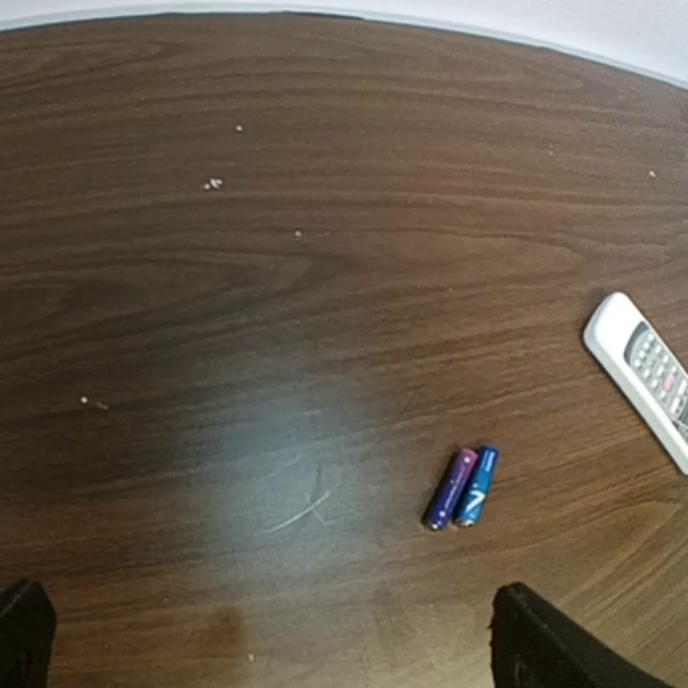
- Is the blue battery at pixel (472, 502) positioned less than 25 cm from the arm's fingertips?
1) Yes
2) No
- 1
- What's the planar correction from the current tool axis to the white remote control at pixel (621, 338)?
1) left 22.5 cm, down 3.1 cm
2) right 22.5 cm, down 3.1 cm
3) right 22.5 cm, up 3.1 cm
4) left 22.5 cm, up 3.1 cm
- 2
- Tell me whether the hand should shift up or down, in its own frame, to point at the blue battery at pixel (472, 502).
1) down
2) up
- 1
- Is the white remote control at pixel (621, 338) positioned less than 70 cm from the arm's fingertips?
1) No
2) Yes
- 2
